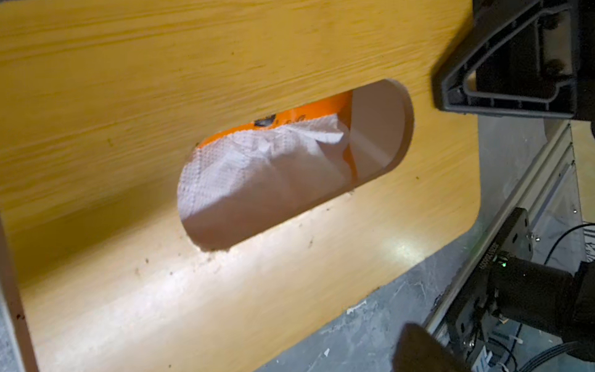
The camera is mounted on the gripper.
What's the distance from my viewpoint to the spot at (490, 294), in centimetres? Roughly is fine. 54
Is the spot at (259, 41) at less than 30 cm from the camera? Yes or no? yes
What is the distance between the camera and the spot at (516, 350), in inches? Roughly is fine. 24
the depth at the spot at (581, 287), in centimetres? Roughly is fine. 50
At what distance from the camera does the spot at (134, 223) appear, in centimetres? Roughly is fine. 12
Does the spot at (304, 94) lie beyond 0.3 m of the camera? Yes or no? no
